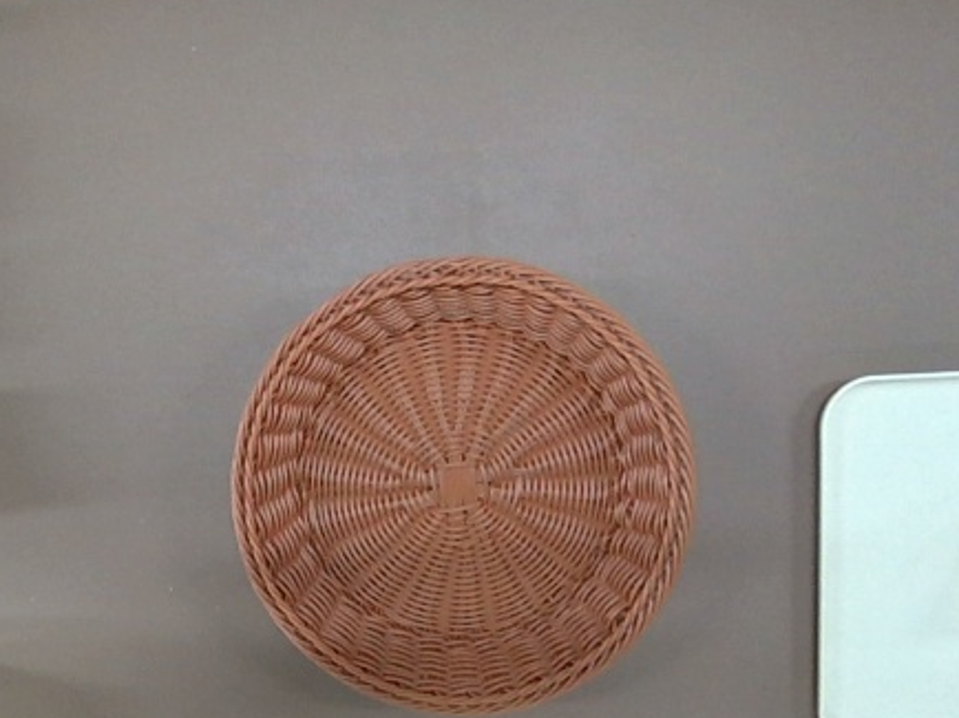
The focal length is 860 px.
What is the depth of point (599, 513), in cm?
58.3
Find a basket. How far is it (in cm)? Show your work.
Position in the image: (465, 458)
Endpoints: (233, 486), (692, 486)
Apparent span = 692 - 233 = 459 px
True span: about 29.0 cm
Distance from the camera = focal length * true span / apparent span = 860 * 29.0 / 459 = 54.3 cm
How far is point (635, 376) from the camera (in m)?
0.533
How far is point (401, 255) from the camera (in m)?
0.582
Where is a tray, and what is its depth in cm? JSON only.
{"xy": [938, 661], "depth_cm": 59.5}
